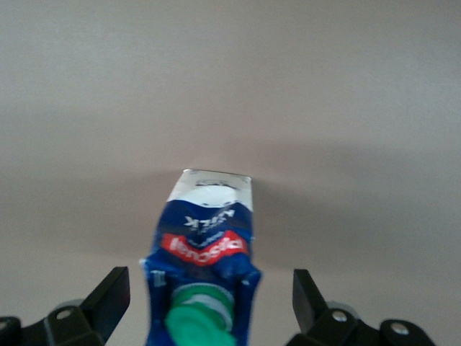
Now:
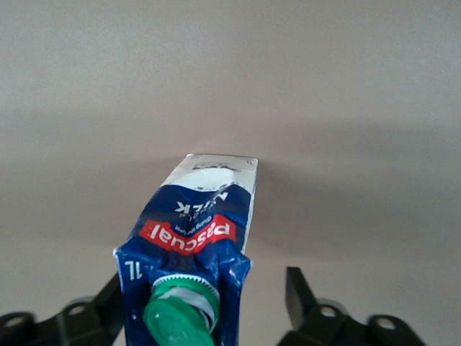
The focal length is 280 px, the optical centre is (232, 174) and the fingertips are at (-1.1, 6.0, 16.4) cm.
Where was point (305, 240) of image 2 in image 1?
[290, 254]
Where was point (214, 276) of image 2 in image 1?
[230, 285]
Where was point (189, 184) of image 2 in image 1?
[195, 200]
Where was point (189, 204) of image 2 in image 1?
[197, 219]
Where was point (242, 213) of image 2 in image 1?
[247, 229]
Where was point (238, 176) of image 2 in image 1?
[239, 194]
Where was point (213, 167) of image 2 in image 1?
[215, 185]
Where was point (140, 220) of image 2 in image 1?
[159, 232]
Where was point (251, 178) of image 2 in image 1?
[248, 196]
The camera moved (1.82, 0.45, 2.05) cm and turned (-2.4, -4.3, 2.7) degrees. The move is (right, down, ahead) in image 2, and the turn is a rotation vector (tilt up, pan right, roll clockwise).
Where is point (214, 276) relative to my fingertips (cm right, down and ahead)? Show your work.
Same point in image 1: (230, 285)
Lens distortion: small
With the camera's turn undone = (230, 285) rotated by (2.4, 4.3, -2.7) degrees = (256, 271)
Parallax in x = 256 − 214 = 42 px
Pixels from centre = 256 − 232 = 24 px
Depth = (focal length × move right − pixels from centre × move ahead) ÷ parallax = (280 × 1.82 − 24 × 2.05) ÷ 42 = (509.6 − 49.2) ÷ 42 = 460.4 ÷ 42 = 11.0 cm
Right of the camera = (x − centre x) × depth ÷ focal length = (214 − 232) × 11.0 ÷ 280 = -0.7 cm
Down from the camera = (y − centre y) × depth ÷ focal length = (276 − 174) × 11.0 ÷ 280 = 4.0 cm
Offset = (right, down, depth) − fingertips = (-0.7, 4.0, 11.0) − (-1.1, 6.0, 16.4) = (0.4, -2.0, -5.4) cm
Between the fingers? no
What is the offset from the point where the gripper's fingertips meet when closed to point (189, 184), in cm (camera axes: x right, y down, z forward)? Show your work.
Same point in image 1: (195, 200)
Lens distortion: small
With the camera's turn undone = (195, 200) rotated by (2.4, 4.3, -2.7) degrees = (217, 189)
Parallax in x = 217 − 189 = 28 px
Pixels from centre = 217 − 232 = -15 px
Depth = (focal length × move right − pixels from centre × move ahead) ÷ parallax = (280 × 1.82 − (-15) × 2.05) ÷ 28 = (509.6 − (-30.75)) ÷ 28 = 540.35 ÷ 28 = 19.3 cm
Right of the camera = (x − centre x) × depth ÷ focal length = (189 − 232) × 19.3 ÷ 280 = -3.0 cm
Down from the camera = (y − centre y) × depth ÷ focal length = (184 − 174) × 19.3 ÷ 280 = 0.7 cm
Offset = (right, down, depth) − fingertips = (-3.0, 0.7, 19.3) − (-1.1, 6.0, 16.4) = (-1.9, -5.3, 2.9) cm
Between the fingers? no
